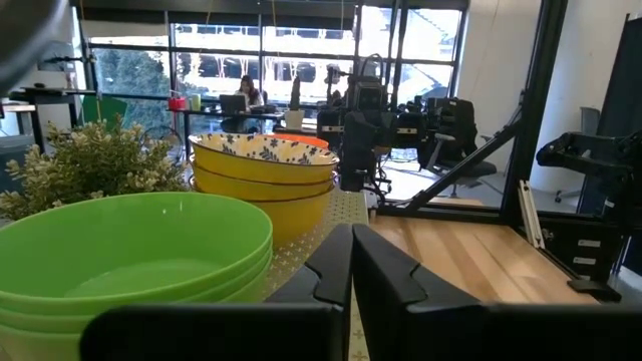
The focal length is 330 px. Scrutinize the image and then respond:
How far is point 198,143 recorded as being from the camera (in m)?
0.23

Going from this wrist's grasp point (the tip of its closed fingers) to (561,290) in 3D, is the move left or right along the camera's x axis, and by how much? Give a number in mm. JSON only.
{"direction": "right", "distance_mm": 346}

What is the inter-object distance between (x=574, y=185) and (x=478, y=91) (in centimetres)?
151.7

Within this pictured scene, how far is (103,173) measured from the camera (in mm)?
332

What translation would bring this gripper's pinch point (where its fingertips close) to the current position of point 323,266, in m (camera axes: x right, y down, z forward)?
(-0.010, 0.000, -0.036)

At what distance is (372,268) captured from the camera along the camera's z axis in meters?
0.08

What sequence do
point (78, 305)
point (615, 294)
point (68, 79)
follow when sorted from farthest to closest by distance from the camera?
point (68, 79), point (615, 294), point (78, 305)

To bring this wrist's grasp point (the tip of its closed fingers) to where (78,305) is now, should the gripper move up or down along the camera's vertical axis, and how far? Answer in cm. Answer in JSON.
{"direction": "down", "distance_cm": 1.9}

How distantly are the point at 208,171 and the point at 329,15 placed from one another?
463.0 cm

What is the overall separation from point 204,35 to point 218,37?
20.2 centimetres

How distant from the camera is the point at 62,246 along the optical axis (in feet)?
0.55

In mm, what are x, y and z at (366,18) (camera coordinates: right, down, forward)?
(560, -2134, 4175)

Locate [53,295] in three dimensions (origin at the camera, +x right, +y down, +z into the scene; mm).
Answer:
(-131, 54, 157)

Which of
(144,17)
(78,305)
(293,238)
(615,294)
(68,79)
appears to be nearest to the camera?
(78,305)

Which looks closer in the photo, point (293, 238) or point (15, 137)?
point (293, 238)

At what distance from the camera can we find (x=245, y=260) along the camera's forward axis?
13.6 centimetres

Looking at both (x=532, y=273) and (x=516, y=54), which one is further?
(x=516, y=54)

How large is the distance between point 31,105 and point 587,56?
5.68m

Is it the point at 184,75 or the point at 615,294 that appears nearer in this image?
the point at 615,294

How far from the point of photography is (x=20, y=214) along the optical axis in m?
0.32

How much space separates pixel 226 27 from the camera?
4.43 metres

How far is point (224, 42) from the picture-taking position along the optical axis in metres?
4.46

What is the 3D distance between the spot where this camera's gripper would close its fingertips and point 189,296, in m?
0.06

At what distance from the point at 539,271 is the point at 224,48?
4.74m

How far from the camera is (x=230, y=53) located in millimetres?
4469

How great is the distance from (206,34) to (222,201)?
16.352ft

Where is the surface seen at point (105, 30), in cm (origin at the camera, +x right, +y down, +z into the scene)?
(-305.7, -215.4, 451.8)
